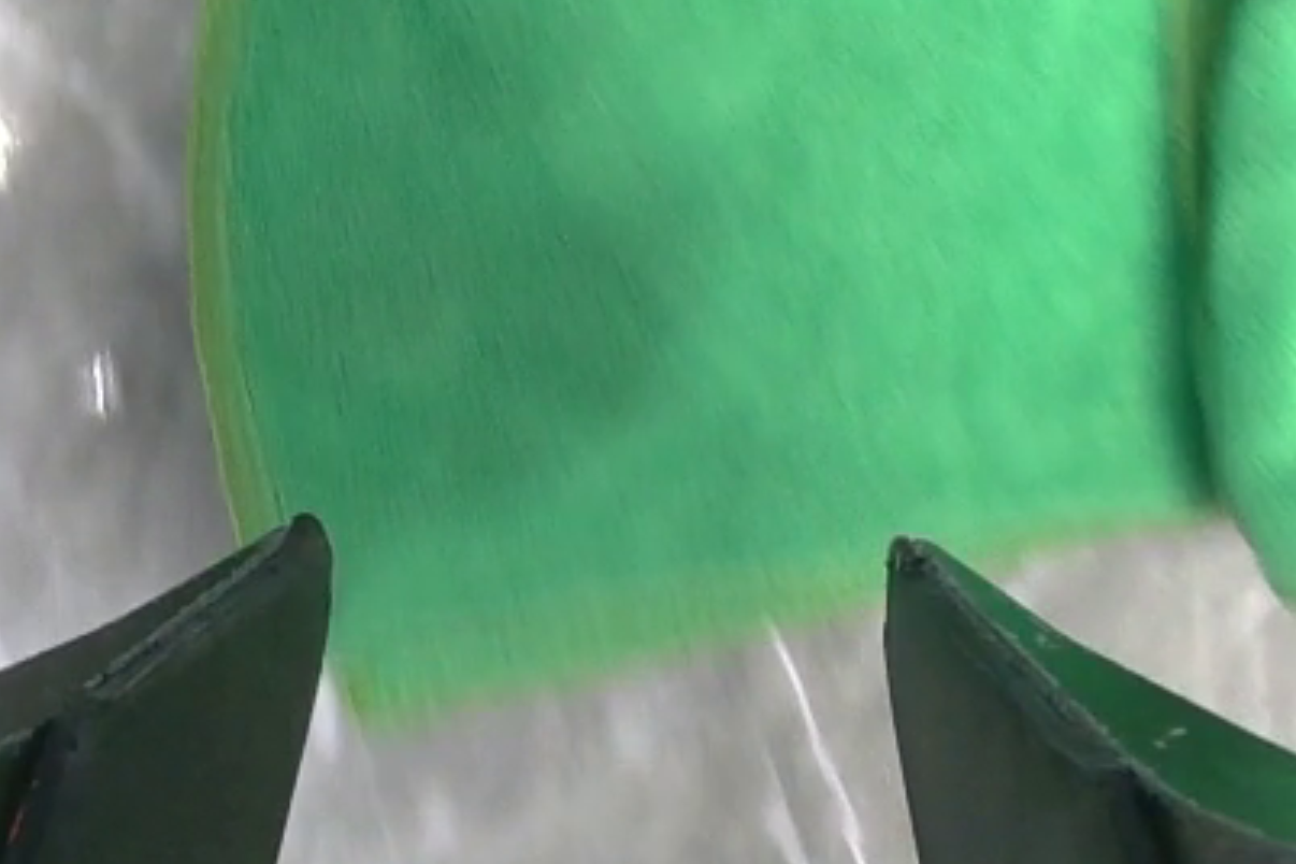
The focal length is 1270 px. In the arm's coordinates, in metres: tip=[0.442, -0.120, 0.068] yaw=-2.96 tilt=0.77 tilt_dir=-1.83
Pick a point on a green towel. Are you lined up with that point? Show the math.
Green towel: pixel (723, 178)
Going straight down, the gripper lands at: (503, 474)
Error right in the image: about 0.035 m
Error up in the image: about 0.043 m
Image right, in the arm's axes = (cos(yaw), sin(yaw)) = (cos(-2.96), sin(-2.96)) = (-0.984, -0.181)
Image up, in the arm's axes = (-sin(yaw), cos(yaw)) = (0.181, -0.984)
Move = error right * image right + error up * image up = 0.035 * (-0.984, -0.181) + 0.043 * (0.181, -0.984) = (-0.027, -0.049) m
Goal = tip + move = (0.442, -0.120) + (-0.027, -0.049) = (0.415, -0.169) m
Length of the move = sqrt((-0.027)^2 + (-0.049)^2) = 0.056 m
Lined up (within 0.02 m)? 0.056 >= 0.02, so no
